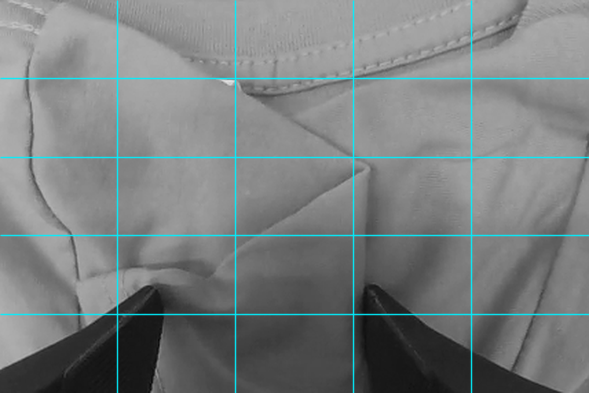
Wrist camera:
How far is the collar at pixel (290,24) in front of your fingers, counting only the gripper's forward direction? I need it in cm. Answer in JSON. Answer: {"answer_cm": 5.7}
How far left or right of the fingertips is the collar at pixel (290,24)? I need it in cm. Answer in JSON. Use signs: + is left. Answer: {"left_cm": -0.9}
